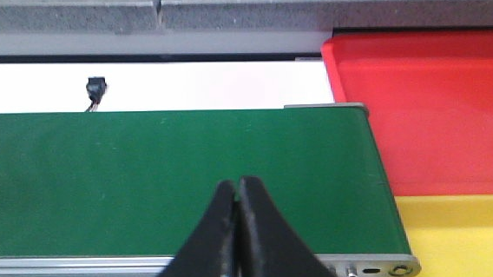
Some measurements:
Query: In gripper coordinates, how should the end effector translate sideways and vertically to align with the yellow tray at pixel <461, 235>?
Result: 192 mm to the right; 173 mm down
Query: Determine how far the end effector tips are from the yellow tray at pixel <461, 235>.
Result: 333 mm
